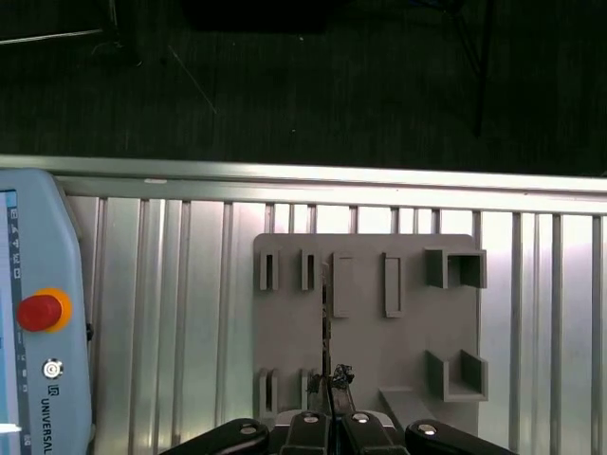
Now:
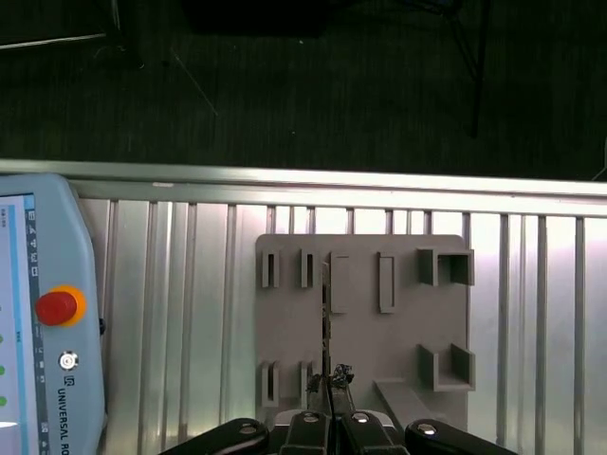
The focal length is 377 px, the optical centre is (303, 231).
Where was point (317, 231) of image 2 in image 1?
[318, 231]
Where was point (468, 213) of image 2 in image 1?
[478, 212]
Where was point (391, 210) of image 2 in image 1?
[397, 208]
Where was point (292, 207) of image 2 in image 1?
[292, 204]
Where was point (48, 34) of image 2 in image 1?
[44, 31]
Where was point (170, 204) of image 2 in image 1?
[162, 201]
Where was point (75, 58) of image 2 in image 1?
[71, 55]
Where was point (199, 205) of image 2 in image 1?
[193, 202]
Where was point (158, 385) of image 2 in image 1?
[150, 394]
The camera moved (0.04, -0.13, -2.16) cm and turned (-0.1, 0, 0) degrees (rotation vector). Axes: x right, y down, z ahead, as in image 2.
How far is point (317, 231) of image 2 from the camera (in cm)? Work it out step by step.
In image 1: (318, 231)
Lens distortion: small
With the camera's turn undone = (318, 231) rotated by (0.1, 0, 0) degrees = (318, 230)
Shift in x = 318 - 317 = 1 px, too small to triangulate
Depth ≈ 37.4 cm
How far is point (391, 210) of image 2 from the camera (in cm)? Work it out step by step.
In image 1: (397, 208)
Lens distortion: small
With the camera's turn undone = (397, 208) rotated by (0.1, 0, 0) degrees = (397, 207)
Shift in x = 397 - 391 = 6 px, too small to triangulate
Depth ≈ 38.1 cm
